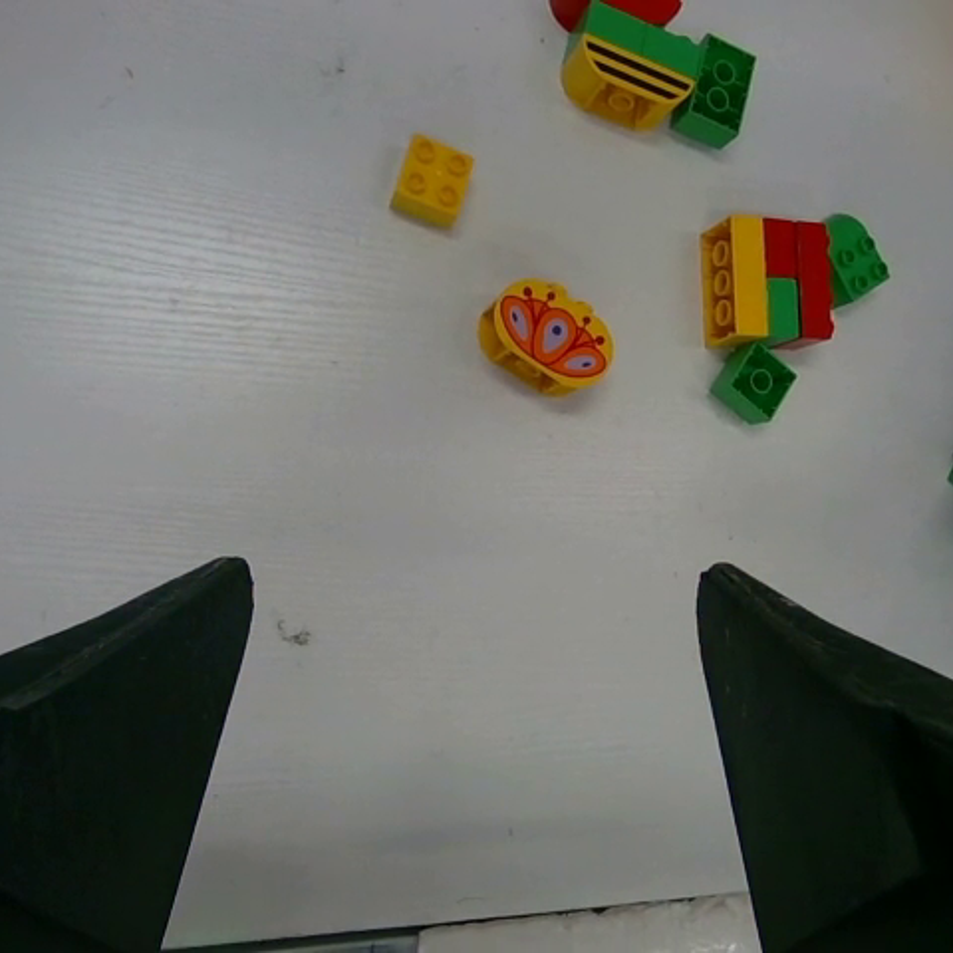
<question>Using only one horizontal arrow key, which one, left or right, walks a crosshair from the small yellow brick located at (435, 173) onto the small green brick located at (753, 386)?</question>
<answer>right</answer>
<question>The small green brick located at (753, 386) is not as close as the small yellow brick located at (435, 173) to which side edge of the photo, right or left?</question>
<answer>left</answer>
